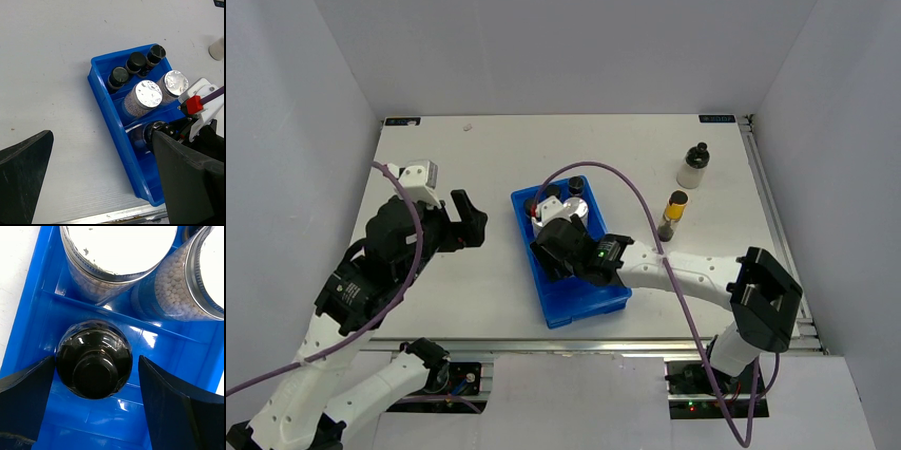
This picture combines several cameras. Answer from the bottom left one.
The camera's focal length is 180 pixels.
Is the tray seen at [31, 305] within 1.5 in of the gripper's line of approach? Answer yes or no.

No.

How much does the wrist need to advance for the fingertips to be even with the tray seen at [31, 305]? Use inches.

1.4 in.

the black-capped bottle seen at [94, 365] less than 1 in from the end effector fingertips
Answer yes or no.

No.

